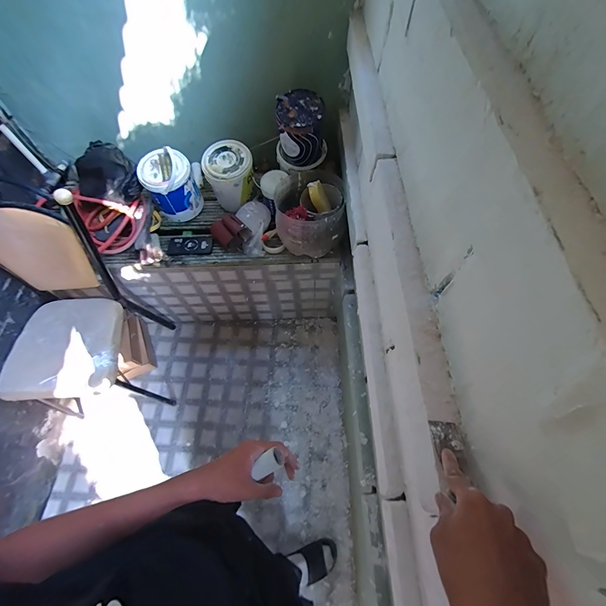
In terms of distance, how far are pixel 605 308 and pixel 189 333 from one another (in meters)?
1.629

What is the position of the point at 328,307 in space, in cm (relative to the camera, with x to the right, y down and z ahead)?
(12.7, 2.1, 156.1)

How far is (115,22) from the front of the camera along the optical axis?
0.920 m

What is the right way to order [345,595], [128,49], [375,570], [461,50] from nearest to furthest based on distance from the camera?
[461,50], [375,570], [128,49], [345,595]

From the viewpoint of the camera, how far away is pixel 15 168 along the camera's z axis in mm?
1085

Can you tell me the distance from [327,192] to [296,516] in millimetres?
1264

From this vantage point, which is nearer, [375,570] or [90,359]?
[375,570]

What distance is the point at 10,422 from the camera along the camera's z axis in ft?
3.669

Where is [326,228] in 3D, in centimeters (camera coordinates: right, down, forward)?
(7.7, -23.9, 103.0)

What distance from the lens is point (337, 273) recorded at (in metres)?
1.273

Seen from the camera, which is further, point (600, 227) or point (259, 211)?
point (259, 211)

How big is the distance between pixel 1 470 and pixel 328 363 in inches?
50.15

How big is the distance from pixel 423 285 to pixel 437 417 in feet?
0.673

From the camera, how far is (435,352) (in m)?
0.461

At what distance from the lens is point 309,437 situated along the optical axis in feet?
4.666

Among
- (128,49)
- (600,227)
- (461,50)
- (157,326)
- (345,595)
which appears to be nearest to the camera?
(600,227)

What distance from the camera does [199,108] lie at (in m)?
1.146

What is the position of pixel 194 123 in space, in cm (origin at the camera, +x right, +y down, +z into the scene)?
(-40.6, -67.1, 119.1)

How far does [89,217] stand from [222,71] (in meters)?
0.727

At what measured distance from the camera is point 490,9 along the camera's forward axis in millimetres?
332

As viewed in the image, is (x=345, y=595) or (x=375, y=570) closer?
(x=375, y=570)

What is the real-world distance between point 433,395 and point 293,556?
1150 mm

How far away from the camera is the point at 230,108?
1189mm
